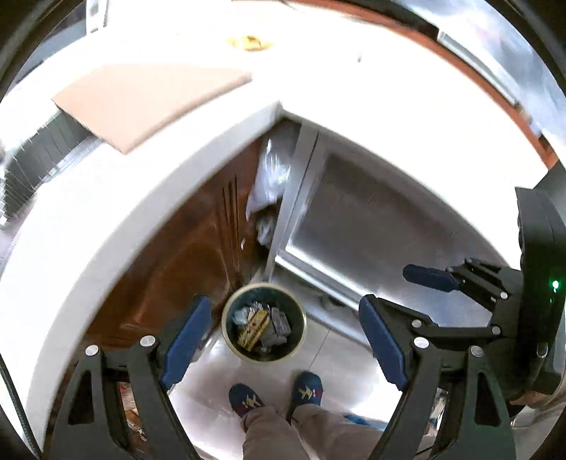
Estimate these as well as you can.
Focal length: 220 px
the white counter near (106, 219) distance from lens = 9 centimetres.
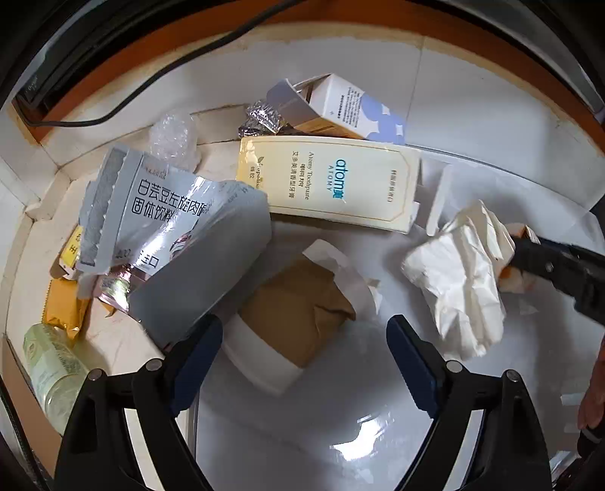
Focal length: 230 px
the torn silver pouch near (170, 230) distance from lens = 16 centimetres.
